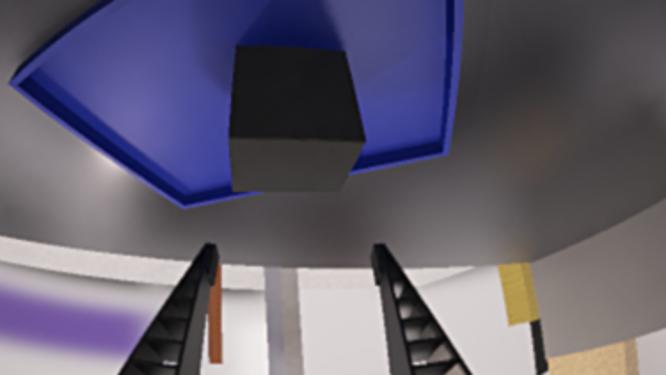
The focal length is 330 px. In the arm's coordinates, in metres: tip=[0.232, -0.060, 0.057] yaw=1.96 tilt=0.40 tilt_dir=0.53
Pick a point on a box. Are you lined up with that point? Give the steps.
Box: at (292, 119)
Spot straight below the gripper: (289, 165)
Gap right in the picture ≈ 0.002 m
Gap up in the picture ≈ 0.023 m
Picture right, in the arm's axes = (cos(yaw), sin(yaw)) = (cos(1.96), sin(1.96)) = (-0.379, 0.925)
Picture up, in the arm's axes = (-sin(yaw), cos(yaw)) = (-0.925, -0.379)
Move = gap right × picture right + gap up × picture up = 0.002 × (-0.379, 0.925) + 0.023 × (-0.925, -0.379) = (-0.022, -0.007) m
New position = tip + move = (0.232, -0.060) + (-0.022, -0.007) = (0.210, -0.067) m
Length of the move = √((-0.022)² + (-0.007)²) = 0.023 m
Lined up (within 0.02 m)? 0.023 ≥ 0.02, so no
